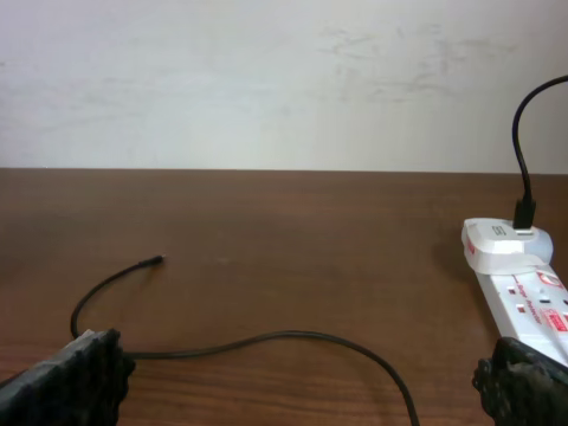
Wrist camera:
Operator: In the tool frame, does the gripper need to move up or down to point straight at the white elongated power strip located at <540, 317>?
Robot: The gripper should go down.
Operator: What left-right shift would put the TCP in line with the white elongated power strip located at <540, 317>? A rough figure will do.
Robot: Around 18 cm to the right.
